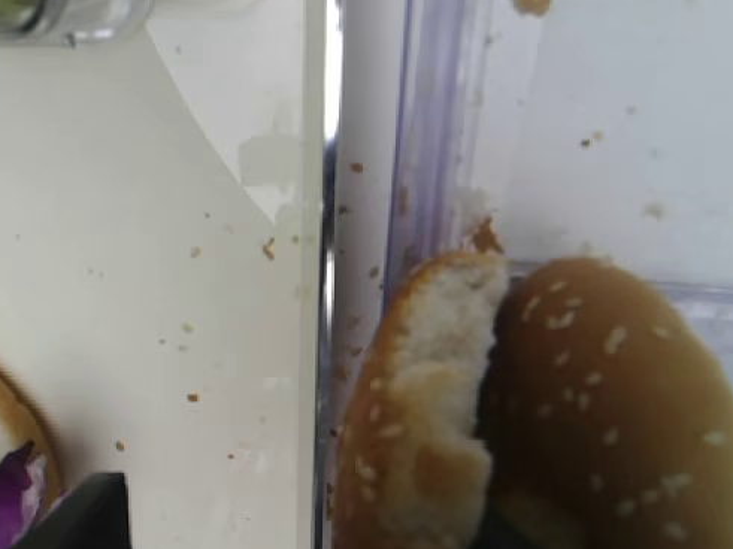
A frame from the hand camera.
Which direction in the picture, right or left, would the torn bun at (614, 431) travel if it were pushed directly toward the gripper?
left
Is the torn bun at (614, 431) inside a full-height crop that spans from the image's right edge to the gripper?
yes
